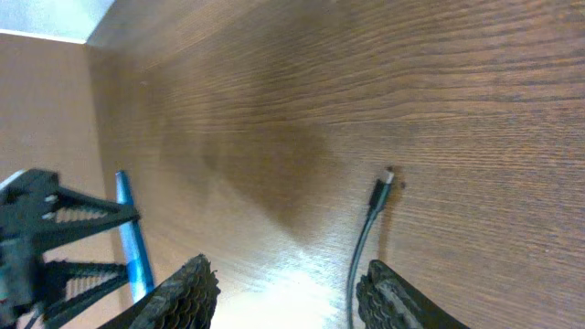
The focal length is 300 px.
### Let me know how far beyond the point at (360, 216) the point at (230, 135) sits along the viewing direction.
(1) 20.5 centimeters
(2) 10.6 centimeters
2

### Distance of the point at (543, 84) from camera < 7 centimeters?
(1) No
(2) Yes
1

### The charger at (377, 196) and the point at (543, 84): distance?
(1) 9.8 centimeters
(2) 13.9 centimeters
1

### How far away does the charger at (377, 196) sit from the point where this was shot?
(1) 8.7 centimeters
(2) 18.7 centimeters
2

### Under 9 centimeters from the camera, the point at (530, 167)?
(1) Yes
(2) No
2

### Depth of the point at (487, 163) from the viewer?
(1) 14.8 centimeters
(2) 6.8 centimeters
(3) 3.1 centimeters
1

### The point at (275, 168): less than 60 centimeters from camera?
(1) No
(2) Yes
2

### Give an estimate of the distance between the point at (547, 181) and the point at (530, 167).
0.8 centimeters

